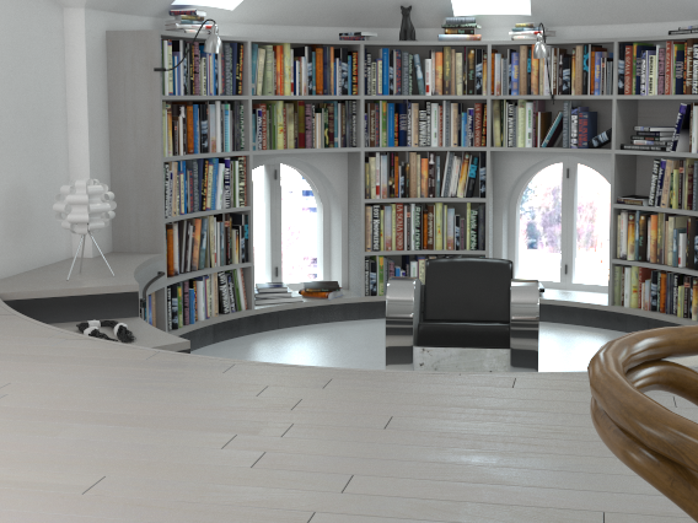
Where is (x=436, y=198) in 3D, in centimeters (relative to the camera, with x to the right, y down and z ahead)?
(65, -47, 806)

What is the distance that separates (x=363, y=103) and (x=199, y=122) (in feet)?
4.31

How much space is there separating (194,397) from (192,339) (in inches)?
145

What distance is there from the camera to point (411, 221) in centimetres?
814

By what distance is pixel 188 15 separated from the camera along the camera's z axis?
7.05m

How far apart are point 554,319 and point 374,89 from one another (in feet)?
7.06

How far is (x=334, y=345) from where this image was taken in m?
7.30

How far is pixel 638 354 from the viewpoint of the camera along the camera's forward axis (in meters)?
1.03

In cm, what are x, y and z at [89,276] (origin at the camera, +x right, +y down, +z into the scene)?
(-139, 8, 589)

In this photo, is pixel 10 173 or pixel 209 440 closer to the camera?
pixel 209 440

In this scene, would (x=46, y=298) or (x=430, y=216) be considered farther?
(x=430, y=216)

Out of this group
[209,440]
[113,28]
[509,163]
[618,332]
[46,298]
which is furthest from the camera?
[509,163]

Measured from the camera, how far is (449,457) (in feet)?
9.60

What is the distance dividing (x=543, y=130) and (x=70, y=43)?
3433mm

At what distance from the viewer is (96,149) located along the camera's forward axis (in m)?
6.58

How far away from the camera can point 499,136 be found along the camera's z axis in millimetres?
7996

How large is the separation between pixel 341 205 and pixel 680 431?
7.55 meters

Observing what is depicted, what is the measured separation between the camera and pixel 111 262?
6.40 m

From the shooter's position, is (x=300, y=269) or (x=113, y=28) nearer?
(x=113, y=28)

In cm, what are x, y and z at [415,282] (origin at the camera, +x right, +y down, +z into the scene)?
(37, 12, 598)

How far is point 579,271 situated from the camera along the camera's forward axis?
31039 millimetres

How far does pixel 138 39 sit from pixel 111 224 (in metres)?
1.15

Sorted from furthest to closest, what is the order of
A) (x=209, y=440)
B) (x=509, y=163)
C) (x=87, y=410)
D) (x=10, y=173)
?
(x=509, y=163) > (x=10, y=173) > (x=87, y=410) > (x=209, y=440)
